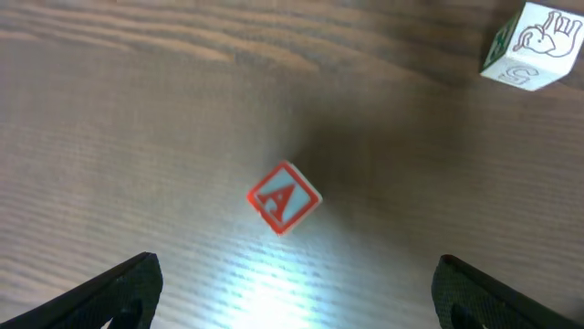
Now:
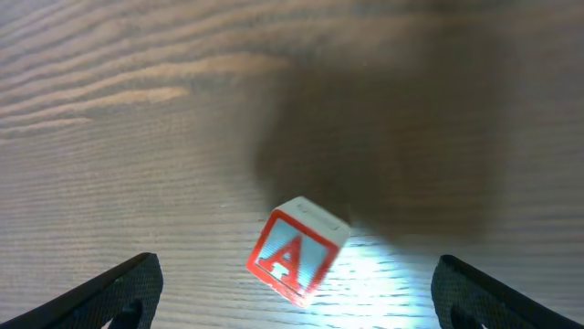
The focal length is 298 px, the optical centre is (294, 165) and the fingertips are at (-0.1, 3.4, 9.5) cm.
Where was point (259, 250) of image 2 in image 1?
[260, 187]
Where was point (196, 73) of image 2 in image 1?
[243, 49]
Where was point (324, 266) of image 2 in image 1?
[303, 210]
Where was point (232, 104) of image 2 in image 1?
[264, 82]
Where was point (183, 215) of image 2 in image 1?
[192, 152]
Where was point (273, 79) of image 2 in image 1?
[302, 76]
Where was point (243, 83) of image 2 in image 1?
[278, 70]
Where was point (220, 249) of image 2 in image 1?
[214, 189]
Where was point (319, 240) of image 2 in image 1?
[307, 191]
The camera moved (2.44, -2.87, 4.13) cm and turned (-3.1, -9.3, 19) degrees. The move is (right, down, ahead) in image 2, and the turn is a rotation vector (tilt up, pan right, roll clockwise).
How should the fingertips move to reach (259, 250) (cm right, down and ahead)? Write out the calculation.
Same point in image 1: (260, 187)
Lens distortion: small
With the camera's turn undone = (260, 187) rotated by (3.1, 9.3, -19) degrees = (314, 173)
Parallax in y = 173 − 250 = -77 px
Pixels from centre = 173 − 165 = 8 px
Depth = (focal length × move down − pixels from centre × move ahead) ÷ parallax = (298 × (-2.87) − 8 × 4.13) ÷ (-77) = (-855.26 − 33.04) ÷ (-77) = -888.3 ÷ (-77) = 11.5 cm
Right of the camera = (x − centre x) × depth ÷ focal length = (259 − 294) × 11.5 ÷ 298 = -1.4 cm
Down from the camera = (y − centre y) × depth ÷ focal length = (250 − 165) × 11.5 ÷ 298 = 3.3 cm
Offset = (right, down, depth) − fingertips = (-1.4, 3.3, 11.5) − (-0.1, 3.4, 9.5) = (-1.3, -0.1, 2.0) cm
Is that point where the fingertips would close? no
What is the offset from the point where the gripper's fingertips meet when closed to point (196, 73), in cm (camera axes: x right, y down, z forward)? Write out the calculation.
Same point in image 1: (243, 49)
Lens distortion: small
With the camera's turn undone = (243, 49) rotated by (3.1, 9.3, -19) degrees = (253, 49)
Parallax in x = 253 − 196 = 57 px
Pixels from centre = 253 − 294 = -41 px
Depth = (focal length × move right − pixels from centre × move ahead) ÷ parallax = (298 × 2.44 − (-41) × 4.13) ÷ 57 = (727.12 − (-169.33)) ÷ 57 = 896.45 ÷ 57 = 15.7 cm
Right of the camera = (x − centre x) × depth ÷ focal length = (196 − 294) × 15.7 ÷ 298 = -5.2 cm
Down from the camera = (y − centre y) × depth ÷ focal length = (73 − 165) × 15.7 ÷ 298 = -4.8 cm
Offset = (right, down, depth) − fingertips = (-5.2, -4.8, 15.7) − (-0.1, 3.4, 9.5) = (-5.1, -8.2, 6.2) cm
Is that point where the fingertips would close? no
